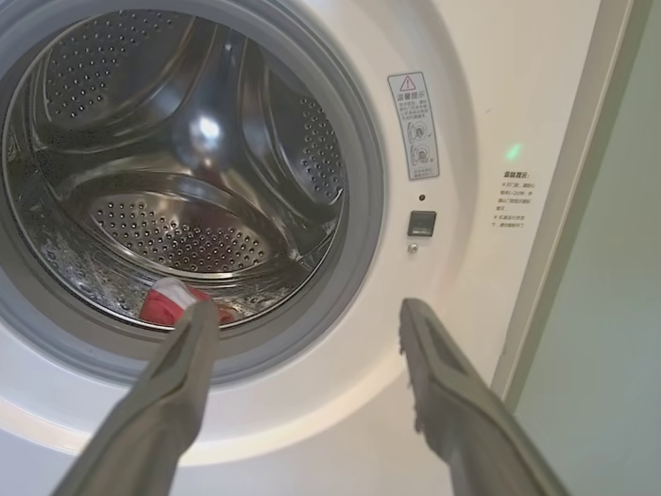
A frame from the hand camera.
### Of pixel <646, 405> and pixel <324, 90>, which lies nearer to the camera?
pixel <324, 90>

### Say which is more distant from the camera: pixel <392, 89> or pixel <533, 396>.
pixel <533, 396>

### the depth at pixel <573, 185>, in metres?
0.394 m

